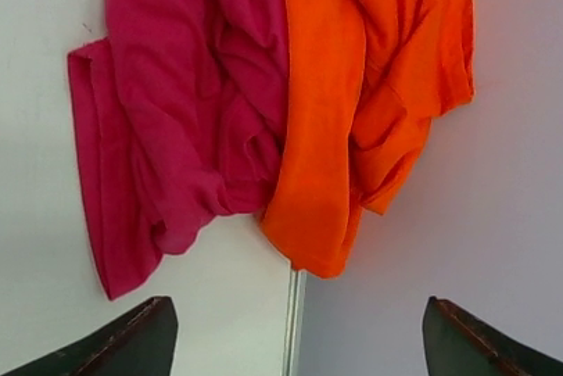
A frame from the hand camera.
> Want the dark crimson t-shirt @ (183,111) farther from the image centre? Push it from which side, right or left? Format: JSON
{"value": "right"}
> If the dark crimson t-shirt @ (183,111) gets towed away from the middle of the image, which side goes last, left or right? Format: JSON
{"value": "right"}
